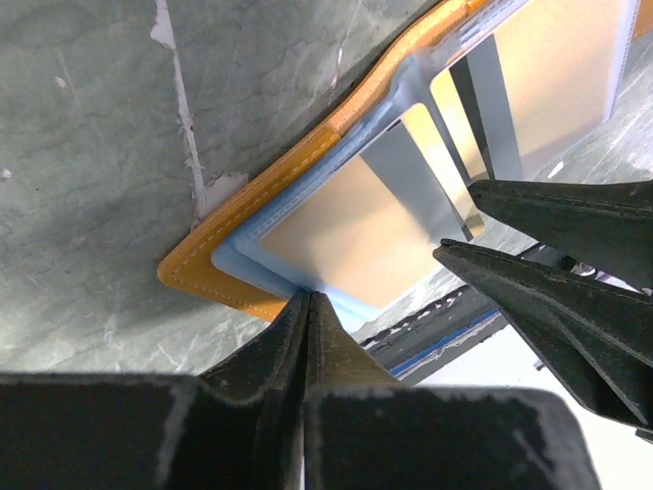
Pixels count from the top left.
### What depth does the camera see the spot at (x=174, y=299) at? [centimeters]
13

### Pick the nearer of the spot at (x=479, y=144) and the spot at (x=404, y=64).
spot at (x=404, y=64)

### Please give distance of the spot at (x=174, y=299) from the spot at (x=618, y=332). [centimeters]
12

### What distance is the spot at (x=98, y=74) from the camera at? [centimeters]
7

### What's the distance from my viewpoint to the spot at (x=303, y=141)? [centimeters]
11

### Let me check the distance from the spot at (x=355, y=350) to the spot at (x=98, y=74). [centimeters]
7

